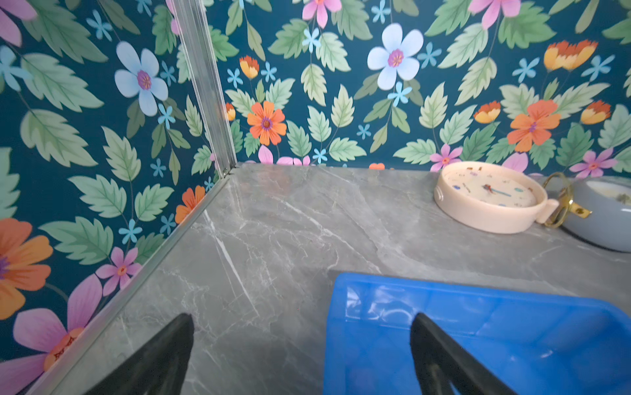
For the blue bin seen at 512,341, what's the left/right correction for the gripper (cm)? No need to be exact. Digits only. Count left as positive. -18
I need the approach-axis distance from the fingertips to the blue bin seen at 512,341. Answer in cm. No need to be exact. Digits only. 5
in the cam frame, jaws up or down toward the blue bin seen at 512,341 down
